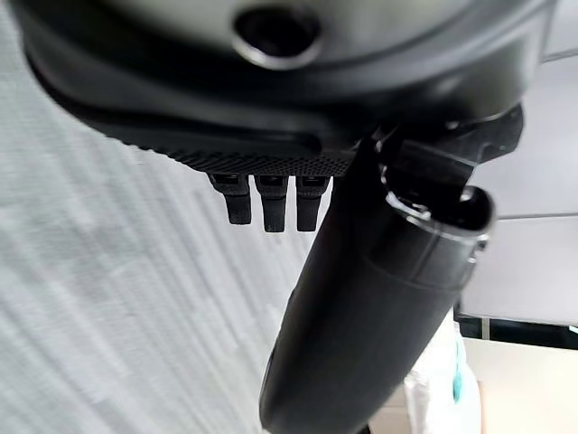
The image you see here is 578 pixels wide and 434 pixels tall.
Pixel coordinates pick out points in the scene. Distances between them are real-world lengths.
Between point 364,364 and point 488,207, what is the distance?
0.054m

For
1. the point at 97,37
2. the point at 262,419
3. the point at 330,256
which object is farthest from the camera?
the point at 262,419

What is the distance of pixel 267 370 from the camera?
111 mm

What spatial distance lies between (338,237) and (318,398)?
0.055m

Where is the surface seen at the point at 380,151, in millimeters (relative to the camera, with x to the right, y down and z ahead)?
(19, -18, 65)

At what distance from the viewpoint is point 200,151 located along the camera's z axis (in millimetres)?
82

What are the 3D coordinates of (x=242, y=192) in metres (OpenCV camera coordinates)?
(-0.032, -0.019, 0.149)

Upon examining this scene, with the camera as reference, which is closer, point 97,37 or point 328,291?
point 97,37

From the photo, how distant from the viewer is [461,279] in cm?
6.4

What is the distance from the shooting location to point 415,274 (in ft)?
0.191

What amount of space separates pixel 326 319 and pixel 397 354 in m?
0.021

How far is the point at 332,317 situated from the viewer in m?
0.075

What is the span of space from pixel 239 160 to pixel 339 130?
0.120 feet

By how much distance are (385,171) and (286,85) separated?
29 millimetres

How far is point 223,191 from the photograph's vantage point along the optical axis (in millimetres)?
144

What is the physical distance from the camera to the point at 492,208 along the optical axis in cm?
6.7

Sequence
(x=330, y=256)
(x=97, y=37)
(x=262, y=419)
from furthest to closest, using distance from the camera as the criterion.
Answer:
(x=262, y=419) > (x=330, y=256) > (x=97, y=37)

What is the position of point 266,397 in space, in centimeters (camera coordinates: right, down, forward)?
(-1.3, 6.5, 10.5)

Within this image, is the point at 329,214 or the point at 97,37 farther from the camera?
the point at 329,214

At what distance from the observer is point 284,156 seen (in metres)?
0.083

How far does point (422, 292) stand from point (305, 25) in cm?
5.8

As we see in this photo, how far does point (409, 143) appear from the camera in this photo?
0.063 meters
